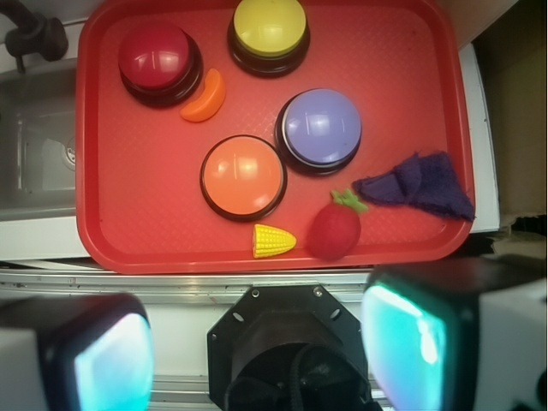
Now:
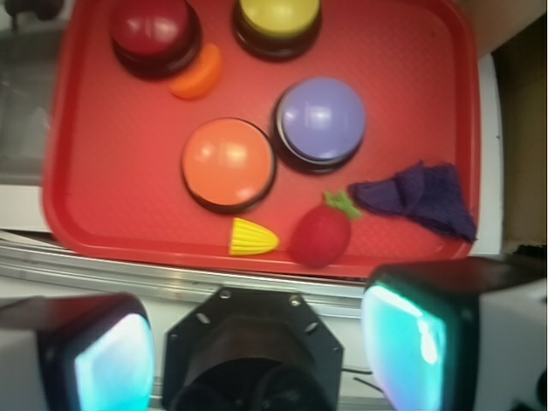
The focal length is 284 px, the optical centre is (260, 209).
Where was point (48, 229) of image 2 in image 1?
[85, 253]
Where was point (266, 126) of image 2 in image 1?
[272, 138]
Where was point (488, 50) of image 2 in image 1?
[468, 40]
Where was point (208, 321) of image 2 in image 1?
[242, 319]
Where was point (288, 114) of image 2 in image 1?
[290, 125]
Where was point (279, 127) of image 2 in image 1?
[284, 137]
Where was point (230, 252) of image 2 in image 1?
[255, 255]
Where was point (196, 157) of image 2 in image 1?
[214, 174]
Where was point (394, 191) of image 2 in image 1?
[394, 183]
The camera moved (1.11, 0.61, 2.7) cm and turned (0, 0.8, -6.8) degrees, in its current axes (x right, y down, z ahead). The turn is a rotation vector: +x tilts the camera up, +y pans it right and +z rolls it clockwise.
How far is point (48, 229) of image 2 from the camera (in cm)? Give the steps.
In image 1: (85, 253)
Lens distortion: too large to triangulate
Depth ≈ 25.3 cm
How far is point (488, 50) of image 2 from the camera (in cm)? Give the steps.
In image 1: (468, 40)
Lens distortion: too large to triangulate
Depth ≈ 27.4 cm
